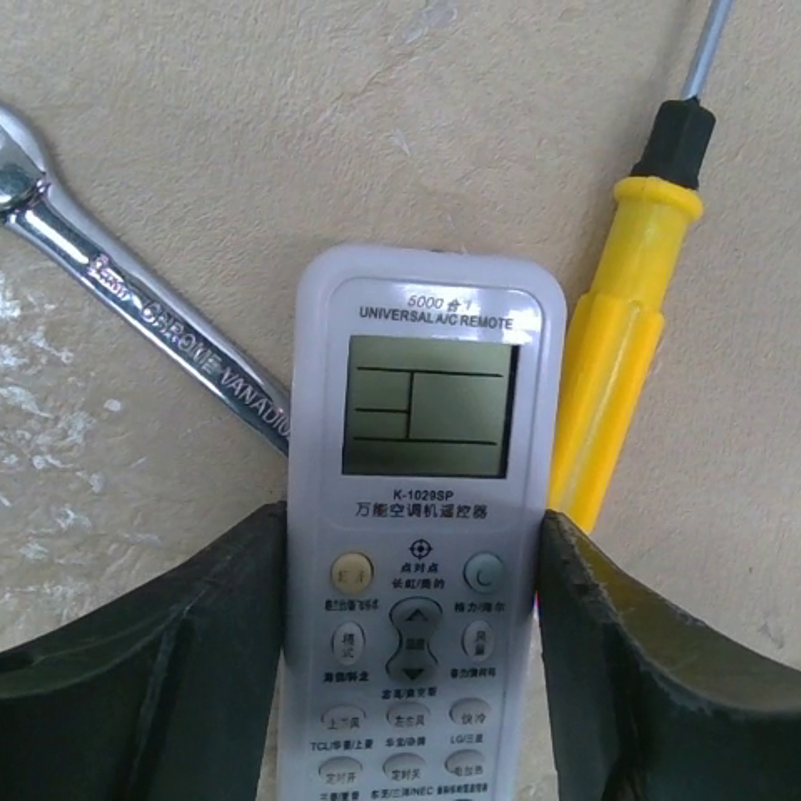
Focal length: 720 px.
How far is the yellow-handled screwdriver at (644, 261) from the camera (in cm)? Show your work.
Physical size ≈ 1.5 cm
Endpoints: (605, 248), (673, 271)
Size in the image = √((673 − 605)² + (271 − 248)²) = 72 px
Distance = focal length × physical size ÷ size in the image = 720 × 1.5 ÷ 72 = 15.0 cm
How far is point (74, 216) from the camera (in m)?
0.133
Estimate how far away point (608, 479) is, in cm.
15.6
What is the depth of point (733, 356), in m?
0.174
